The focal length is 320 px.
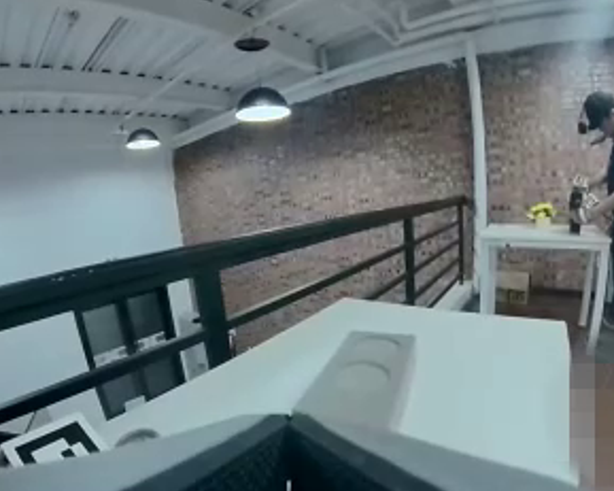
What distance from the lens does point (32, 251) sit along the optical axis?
3.588 m

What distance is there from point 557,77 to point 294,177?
2.874 meters

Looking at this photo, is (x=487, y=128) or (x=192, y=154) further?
(x=192, y=154)

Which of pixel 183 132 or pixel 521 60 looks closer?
pixel 521 60

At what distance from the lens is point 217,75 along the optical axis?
3.671 metres

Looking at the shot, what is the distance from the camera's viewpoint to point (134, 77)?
3212mm

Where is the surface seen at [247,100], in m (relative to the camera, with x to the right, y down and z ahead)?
(-0.453, -1.121, 2.347)

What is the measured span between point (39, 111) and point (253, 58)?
3072 millimetres

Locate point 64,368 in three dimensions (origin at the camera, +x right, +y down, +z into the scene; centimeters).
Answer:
(-342.6, 173.2, 370.1)

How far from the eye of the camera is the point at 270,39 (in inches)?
106.21

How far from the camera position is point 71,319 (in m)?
3.837

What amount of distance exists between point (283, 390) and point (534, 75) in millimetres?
3094

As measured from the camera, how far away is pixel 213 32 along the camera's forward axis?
2.262m

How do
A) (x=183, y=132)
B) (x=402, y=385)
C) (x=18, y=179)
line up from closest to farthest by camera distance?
(x=402, y=385)
(x=18, y=179)
(x=183, y=132)

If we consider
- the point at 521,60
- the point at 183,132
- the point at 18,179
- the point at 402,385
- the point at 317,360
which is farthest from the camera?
the point at 183,132

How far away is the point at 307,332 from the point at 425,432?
1.211 feet

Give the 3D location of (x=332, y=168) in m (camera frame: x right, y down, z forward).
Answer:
(0.287, -0.856, 3.540)

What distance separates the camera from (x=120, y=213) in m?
4.512

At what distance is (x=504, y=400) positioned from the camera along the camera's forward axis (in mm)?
381

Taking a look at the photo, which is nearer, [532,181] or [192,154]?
[532,181]

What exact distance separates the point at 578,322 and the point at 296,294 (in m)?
2.064

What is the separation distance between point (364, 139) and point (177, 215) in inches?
139.18

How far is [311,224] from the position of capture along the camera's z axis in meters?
1.011
